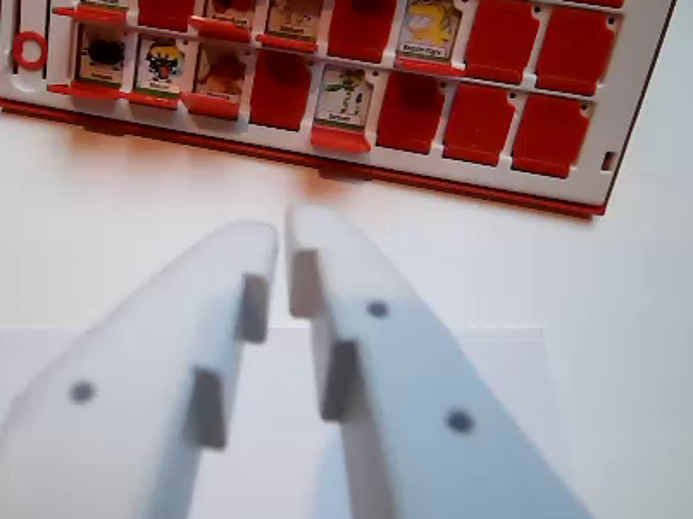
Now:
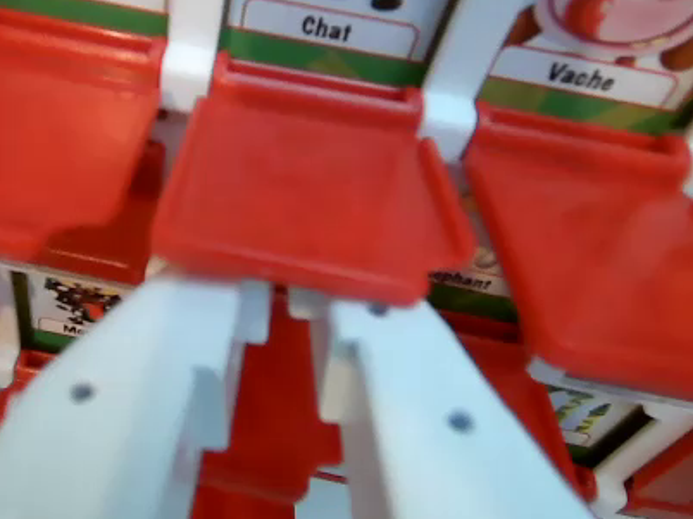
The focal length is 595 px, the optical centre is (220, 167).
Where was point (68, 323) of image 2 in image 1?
[151, 81]
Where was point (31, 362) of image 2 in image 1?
[134, 101]
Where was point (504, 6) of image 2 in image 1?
out of view
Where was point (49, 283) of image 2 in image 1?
[148, 56]
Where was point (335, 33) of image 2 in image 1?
out of view
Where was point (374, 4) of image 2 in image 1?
out of view
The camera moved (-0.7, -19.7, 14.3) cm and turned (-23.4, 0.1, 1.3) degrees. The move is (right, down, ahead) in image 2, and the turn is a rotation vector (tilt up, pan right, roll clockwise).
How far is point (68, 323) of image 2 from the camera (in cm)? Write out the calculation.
Same point in image 1: (151, 81)
Lens distortion: small
Without the rotation = (151, 81) rotated by (23.4, -0.1, -1.3) degrees = (133, -197)
Parallax in y = -197 − 323 = -520 px
Pixels from centre = -197 − 167 = -364 px
Depth = (focal length × move down − pixels from centre × move ahead) / parallax = (595 × (-19.7) − (-364) × 14.3) / (-520) = (-11721.5 − (-5205.2)) / (-520) = -6516.3 / (-520) = 12.5 cm
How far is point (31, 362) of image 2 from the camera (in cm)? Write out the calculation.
Same point in image 1: (134, 101)
Lens distortion: small
Without the rotation = (134, 101) rotated by (23.4, -0.1, -1.3) degrees = (116, -170)
Parallax in y = -170 − 362 = -532 px
Pixels from centre = -170 − 167 = -337 px
Depth = (focal length × move down − pixels from centre × move ahead) / parallax = (595 × (-19.7) − (-337) × 14.3) / (-532) = (-11721.5 − (-4819.1)) / (-532) = -6902.4 / (-532) = 13.0 cm
